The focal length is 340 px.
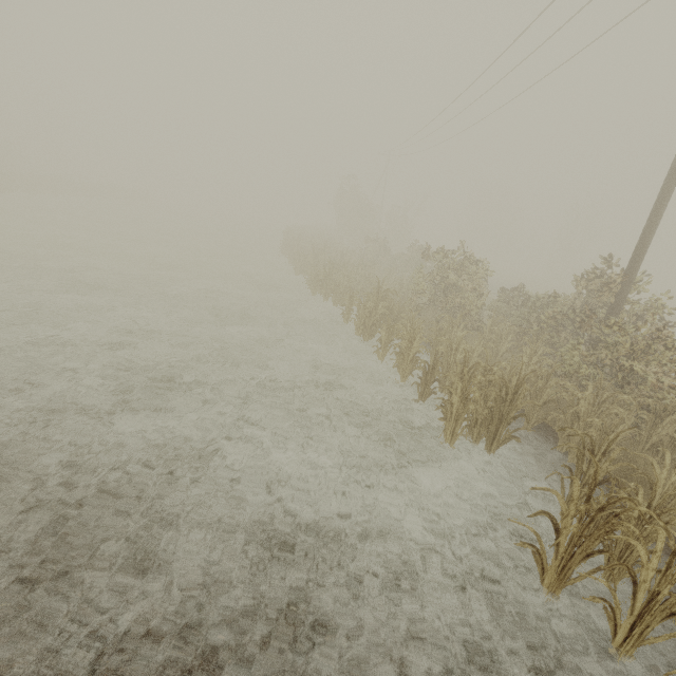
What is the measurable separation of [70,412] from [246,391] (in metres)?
3.00

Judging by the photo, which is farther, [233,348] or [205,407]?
[233,348]

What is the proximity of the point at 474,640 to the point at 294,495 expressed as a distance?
2633 mm

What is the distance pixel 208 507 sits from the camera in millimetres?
4449

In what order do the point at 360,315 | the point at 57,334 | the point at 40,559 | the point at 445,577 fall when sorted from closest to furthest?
the point at 40,559
the point at 445,577
the point at 57,334
the point at 360,315

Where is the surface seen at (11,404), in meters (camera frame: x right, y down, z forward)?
(-5.36, 1.08, 5.54)

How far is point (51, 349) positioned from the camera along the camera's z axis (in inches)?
291

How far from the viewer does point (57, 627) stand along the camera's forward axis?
3018 millimetres

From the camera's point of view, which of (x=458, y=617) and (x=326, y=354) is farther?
(x=326, y=354)

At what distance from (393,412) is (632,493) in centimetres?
452

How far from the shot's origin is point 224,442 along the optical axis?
5.68m

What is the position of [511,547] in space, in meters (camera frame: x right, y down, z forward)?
(2.45, 2.95, 4.76)

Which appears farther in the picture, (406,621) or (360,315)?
(360,315)

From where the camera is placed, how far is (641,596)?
3436 millimetres

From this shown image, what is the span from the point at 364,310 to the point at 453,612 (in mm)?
8609

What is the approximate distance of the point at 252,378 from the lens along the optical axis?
25.8 feet

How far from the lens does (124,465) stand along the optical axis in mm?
4824

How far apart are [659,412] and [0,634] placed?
30.7 feet

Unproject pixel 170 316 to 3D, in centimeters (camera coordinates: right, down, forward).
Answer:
(-524, -68, 1057)

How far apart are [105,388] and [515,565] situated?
738cm

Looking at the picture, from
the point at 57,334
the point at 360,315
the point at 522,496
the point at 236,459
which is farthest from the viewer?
the point at 360,315

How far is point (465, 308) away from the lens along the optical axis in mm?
12242
